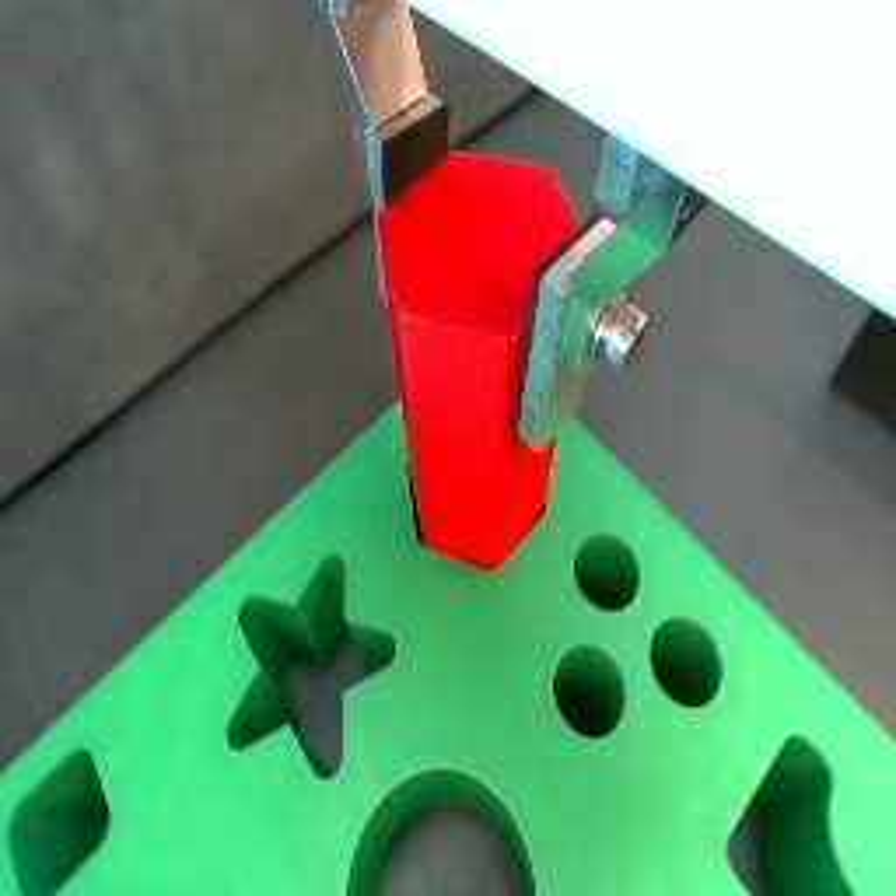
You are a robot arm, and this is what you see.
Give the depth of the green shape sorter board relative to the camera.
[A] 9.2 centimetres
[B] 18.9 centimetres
[B] 18.9 centimetres

